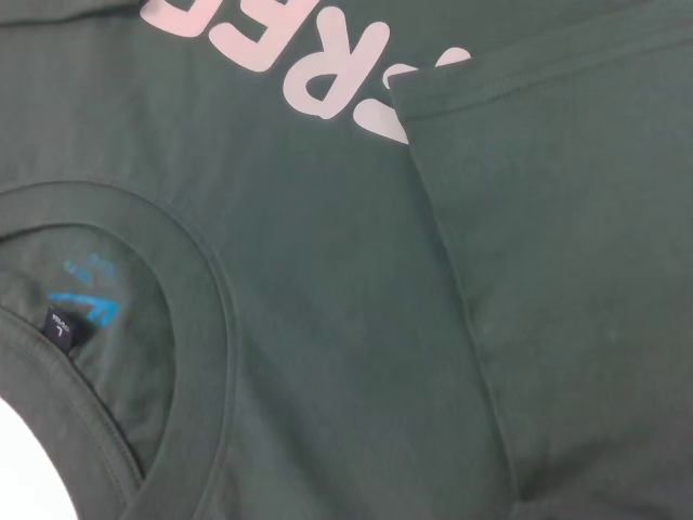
Tell me: the small blue label at pixel (106, 310) or pixel (389, 501), which is nearer the camera?
Pixel (389, 501)
i need the depth for pixel (469, 125)
0.263 m
What's the straight distance from the small blue label at pixel (106, 310) over to pixel (469, 125)?
0.164 m
Identify the one closer to the camera: pixel (465, 339) or pixel (95, 217).
Pixel (465, 339)
Camera distance of pixel (512, 42)?
0.272 m
Could you work out the distance between pixel (465, 339) and pixel (95, 217)?
0.162 m
